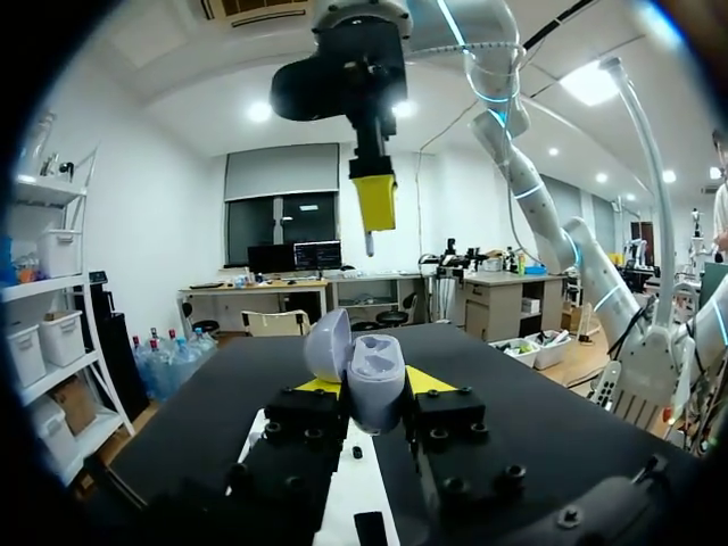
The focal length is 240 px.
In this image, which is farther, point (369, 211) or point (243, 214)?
point (243, 214)

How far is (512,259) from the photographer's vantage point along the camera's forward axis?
2.492 metres

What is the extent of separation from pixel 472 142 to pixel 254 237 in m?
3.194

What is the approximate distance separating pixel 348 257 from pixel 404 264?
2.317 feet

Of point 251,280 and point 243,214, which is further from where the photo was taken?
point 243,214

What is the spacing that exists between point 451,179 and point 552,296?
201.0 cm

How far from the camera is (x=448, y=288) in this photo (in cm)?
259.2

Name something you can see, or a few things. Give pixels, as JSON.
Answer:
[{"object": "case", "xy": [366, 373]}]

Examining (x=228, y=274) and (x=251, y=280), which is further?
(x=228, y=274)

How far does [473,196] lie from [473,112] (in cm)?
126.2

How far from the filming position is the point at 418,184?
303.8 cm

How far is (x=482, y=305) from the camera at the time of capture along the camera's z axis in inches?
70.03

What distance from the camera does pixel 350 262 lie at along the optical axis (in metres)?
2.945

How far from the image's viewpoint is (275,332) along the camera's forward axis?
1.405 m

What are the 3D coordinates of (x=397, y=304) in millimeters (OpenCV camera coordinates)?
(254, 297, 2679)

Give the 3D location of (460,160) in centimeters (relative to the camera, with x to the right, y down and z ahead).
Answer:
(120.0, -164.7, 294.1)

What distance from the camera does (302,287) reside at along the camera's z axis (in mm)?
2144

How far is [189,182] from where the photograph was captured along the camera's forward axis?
205.5 cm
